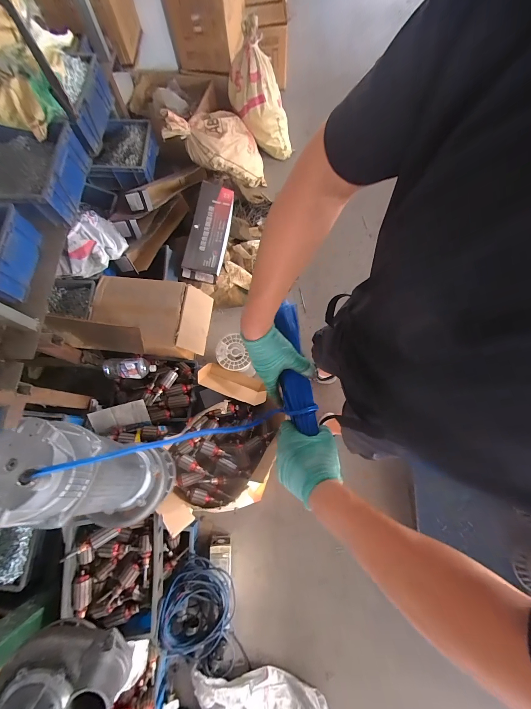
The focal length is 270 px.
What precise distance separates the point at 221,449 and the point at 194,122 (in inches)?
70.80

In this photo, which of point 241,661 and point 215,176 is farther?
point 215,176

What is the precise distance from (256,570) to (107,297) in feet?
4.857

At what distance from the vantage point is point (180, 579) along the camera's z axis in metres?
1.039

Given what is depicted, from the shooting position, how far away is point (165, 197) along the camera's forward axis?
1550 millimetres

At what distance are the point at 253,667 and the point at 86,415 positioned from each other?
1.303 metres

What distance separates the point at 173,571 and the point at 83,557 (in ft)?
1.160

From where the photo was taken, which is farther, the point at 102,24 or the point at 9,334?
the point at 102,24

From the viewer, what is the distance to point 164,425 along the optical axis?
123.3cm

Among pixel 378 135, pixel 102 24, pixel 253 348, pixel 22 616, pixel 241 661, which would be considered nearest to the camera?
pixel 378 135

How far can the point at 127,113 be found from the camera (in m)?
1.552

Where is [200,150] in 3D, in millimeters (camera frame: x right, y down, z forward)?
(-386, -1181, 1581)

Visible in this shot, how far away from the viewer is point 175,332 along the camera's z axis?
116.4 cm

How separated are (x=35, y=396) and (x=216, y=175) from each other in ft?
5.038

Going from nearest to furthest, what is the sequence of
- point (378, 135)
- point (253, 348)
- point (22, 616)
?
point (378, 135)
point (253, 348)
point (22, 616)

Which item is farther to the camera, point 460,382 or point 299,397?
point 299,397

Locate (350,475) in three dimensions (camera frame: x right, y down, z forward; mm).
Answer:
(406, 587, 1281)

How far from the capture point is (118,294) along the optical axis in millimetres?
1235

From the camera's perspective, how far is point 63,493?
32.4 centimetres

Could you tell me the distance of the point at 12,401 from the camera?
85.5cm

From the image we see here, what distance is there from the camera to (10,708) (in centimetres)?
43.9

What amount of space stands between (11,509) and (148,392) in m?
0.969

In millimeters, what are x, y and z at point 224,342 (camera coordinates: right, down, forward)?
(-200, -52, 1264)
